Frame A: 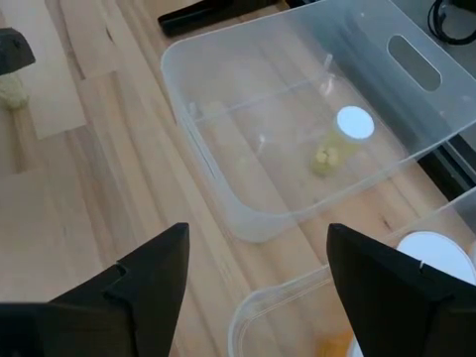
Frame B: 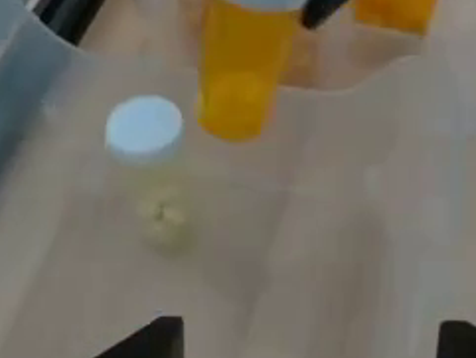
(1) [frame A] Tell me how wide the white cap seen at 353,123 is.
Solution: 0.026 meters
